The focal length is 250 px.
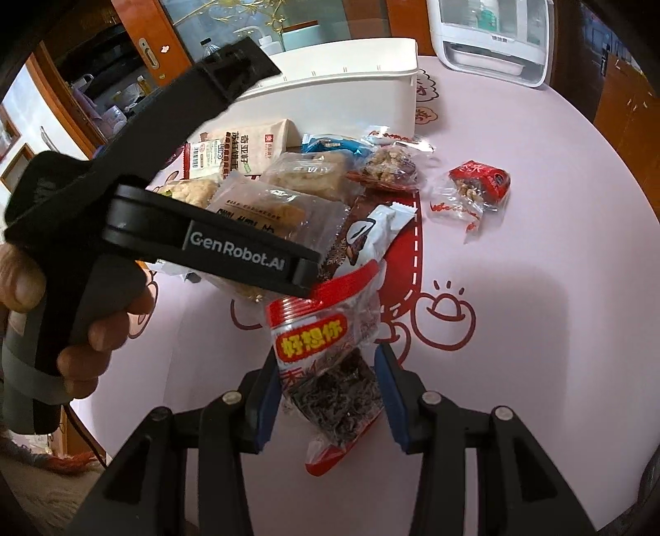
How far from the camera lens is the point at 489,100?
260mm

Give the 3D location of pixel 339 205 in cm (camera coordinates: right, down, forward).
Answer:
(0.6, -5.4, 16.7)

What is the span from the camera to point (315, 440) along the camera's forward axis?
0.120m

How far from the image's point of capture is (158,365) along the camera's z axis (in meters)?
0.176

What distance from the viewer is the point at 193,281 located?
20.6cm

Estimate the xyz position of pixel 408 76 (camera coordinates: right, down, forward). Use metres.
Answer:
(0.066, -0.175, 0.151)

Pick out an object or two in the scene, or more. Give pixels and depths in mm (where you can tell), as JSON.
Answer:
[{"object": "white bar wrapper", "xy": [371, 235], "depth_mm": 164}, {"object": "pink desk", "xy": [515, 351], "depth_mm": 125}, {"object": "white storage box", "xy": [351, 90], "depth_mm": 178}, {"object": "red walnut packet", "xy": [474, 190], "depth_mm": 152}, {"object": "red-and-clear date packet", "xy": [325, 363]}]

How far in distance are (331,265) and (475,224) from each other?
10.7cm

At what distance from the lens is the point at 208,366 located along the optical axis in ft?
0.546

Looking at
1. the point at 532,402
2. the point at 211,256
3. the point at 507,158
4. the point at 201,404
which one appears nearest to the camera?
the point at 211,256

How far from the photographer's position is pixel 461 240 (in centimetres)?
16.8

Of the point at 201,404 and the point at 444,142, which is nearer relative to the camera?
the point at 201,404

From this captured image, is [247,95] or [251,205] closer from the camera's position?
[251,205]

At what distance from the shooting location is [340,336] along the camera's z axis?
10.3 centimetres

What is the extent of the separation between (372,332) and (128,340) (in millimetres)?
245

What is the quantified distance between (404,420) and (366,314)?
0.193ft

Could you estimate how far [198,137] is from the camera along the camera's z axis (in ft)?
0.849
